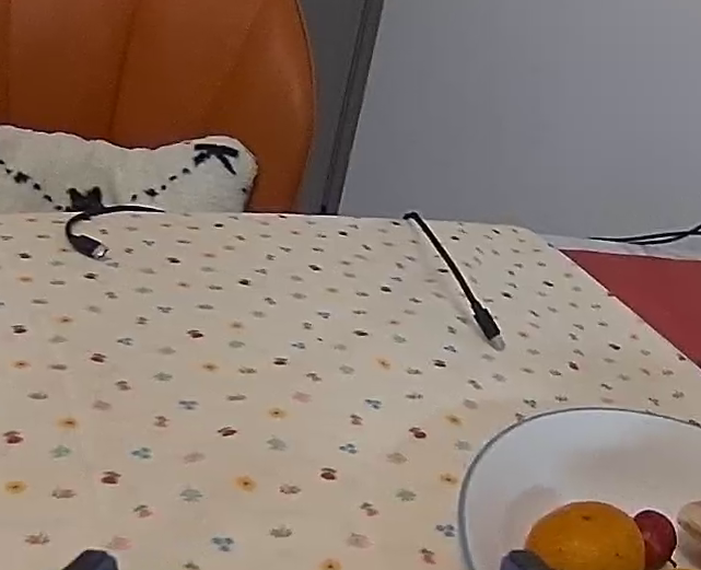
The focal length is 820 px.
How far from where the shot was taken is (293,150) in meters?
0.852

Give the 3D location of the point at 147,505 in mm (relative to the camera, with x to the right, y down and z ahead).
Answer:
(-74, 79, 281)

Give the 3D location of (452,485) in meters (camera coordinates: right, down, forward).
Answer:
(0.044, 0.084, 0.336)

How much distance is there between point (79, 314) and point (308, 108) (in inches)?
19.92

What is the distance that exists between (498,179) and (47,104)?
852 millimetres

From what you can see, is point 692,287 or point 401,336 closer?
point 401,336

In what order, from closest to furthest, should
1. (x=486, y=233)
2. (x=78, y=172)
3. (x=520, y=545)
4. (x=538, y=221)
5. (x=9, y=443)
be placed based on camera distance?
(x=520, y=545) < (x=9, y=443) < (x=486, y=233) < (x=78, y=172) < (x=538, y=221)

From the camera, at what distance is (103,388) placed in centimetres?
34.4

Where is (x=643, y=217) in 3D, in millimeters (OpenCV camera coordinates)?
(439, -108, 1166)

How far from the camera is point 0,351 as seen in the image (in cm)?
35.2

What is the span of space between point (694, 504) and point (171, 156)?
66.6 cm

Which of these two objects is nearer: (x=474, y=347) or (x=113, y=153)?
(x=474, y=347)

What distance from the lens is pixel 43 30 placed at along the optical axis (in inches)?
34.26

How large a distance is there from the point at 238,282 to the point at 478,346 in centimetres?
14.2

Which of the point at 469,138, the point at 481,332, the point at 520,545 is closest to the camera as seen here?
the point at 520,545

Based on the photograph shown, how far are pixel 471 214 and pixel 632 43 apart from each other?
49.4cm

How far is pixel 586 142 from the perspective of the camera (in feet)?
4.170

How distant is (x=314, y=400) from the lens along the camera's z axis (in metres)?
0.368

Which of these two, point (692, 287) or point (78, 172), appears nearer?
point (692, 287)

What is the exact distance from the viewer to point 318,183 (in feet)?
6.533

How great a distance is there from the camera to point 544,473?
1.017 ft

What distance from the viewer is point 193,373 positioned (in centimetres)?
37.0

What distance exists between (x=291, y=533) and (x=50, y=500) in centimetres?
8.9
